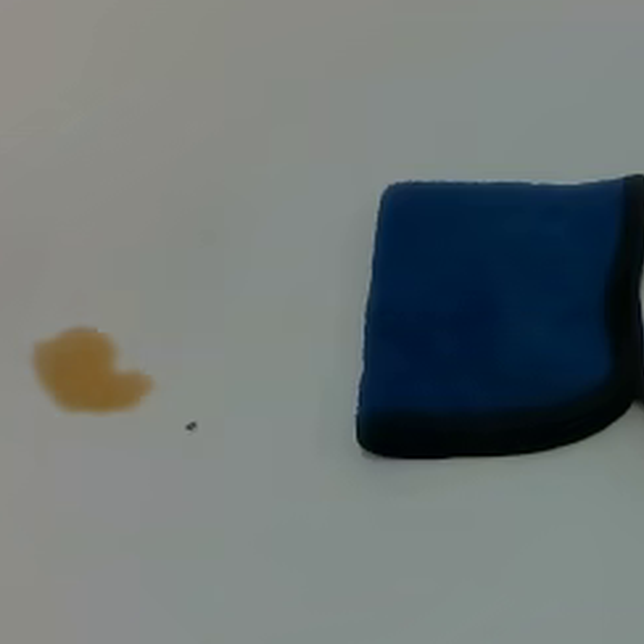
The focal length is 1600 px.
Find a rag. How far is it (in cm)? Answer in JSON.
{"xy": [505, 312], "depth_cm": 60.2}
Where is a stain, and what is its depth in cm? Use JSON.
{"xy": [88, 373], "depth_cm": 61.8}
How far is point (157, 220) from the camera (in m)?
0.658
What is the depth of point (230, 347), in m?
0.621
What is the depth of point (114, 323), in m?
0.631
